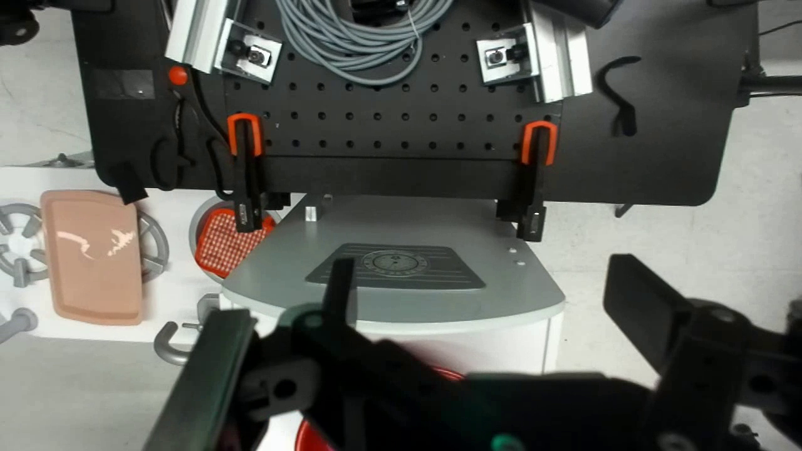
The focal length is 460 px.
Can you measure the black perforated table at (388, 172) to the pink tray at (98, 263)? Report lengths in cm. Just the number.
55.7

